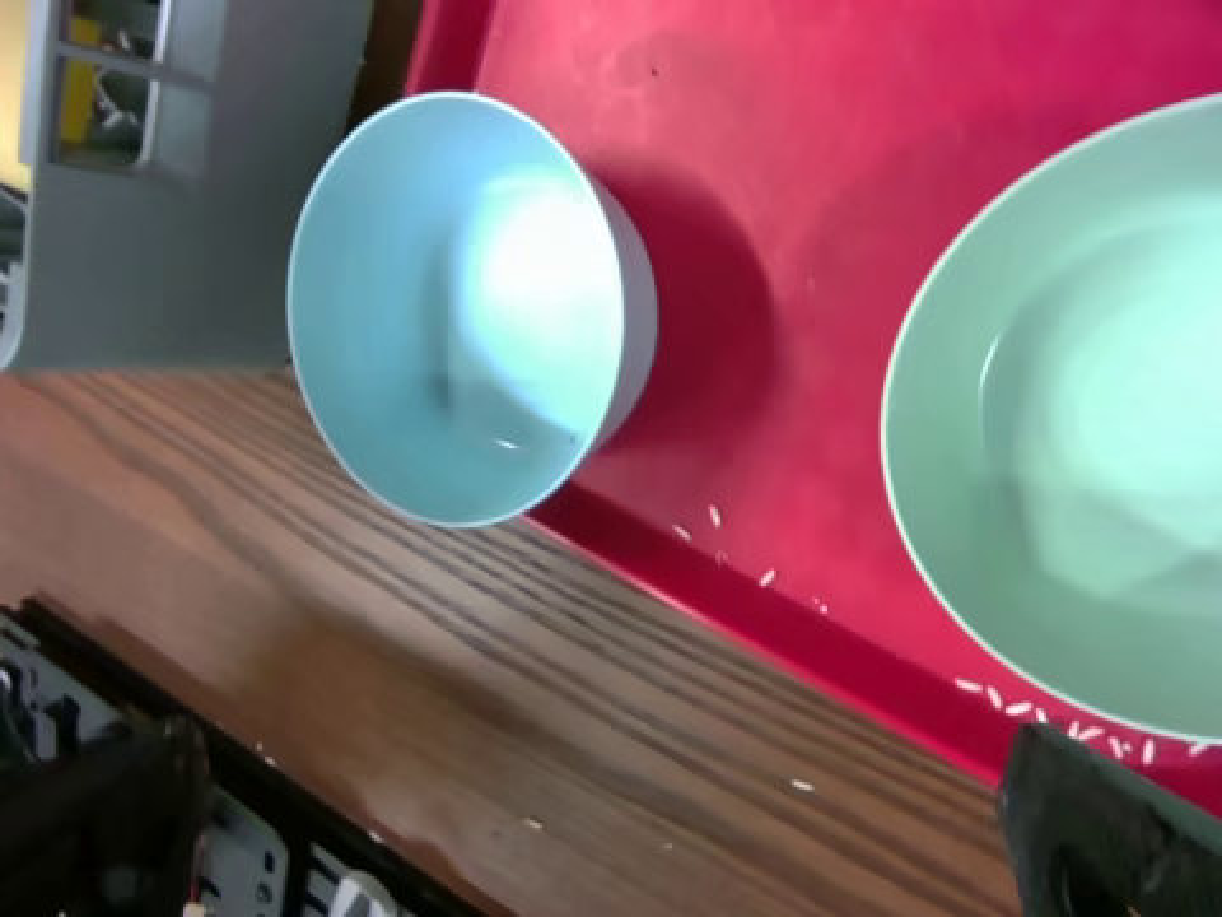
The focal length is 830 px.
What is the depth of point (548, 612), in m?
0.29
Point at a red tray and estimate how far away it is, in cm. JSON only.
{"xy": [800, 131], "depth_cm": 22.1}
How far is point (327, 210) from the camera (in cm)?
24.7
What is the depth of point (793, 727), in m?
0.25
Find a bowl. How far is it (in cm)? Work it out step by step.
Pixel: (472, 291)
Endpoints: (326, 438), (587, 177)
Span in pixels = √((587 - 326)² + (438 - 177)²) = 369 px
True span ≈ 11.3 cm
Distance from the camera = focal length × true span / span in pixels = 830 × 11.3 / 369 = 25.4 cm
